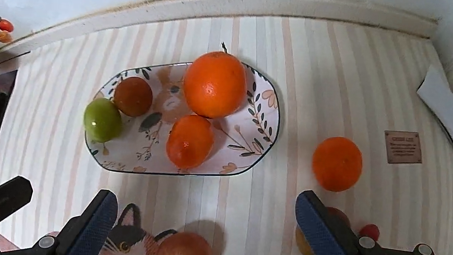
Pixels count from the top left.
I'd like to know the width of the large orange near column 214, row 80.
1) 44 millimetres 2) 17 millimetres 3) 27 millimetres 4) 70 millimetres
Answer: 4) 70 millimetres
From where this photo was taken, how far away is the large orange near column 214, row 80?
1) 248 millimetres 2) 378 millimetres
Answer: 1) 248 millimetres
Which has the larger distance to the camera, the reddish apple near column 184, row 254 or the fruit plate near column 246, row 134?
1) the reddish apple 2) the fruit plate
Answer: 2) the fruit plate
